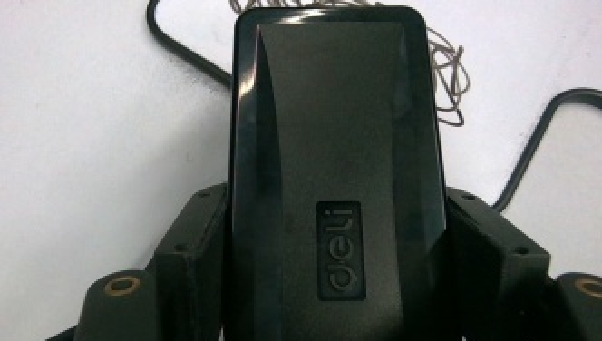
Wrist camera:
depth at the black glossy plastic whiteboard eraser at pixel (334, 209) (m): 0.076
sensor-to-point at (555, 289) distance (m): 0.062
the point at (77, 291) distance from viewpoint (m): 0.124
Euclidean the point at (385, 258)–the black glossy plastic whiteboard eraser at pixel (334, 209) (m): 0.013
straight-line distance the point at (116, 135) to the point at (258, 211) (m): 0.096
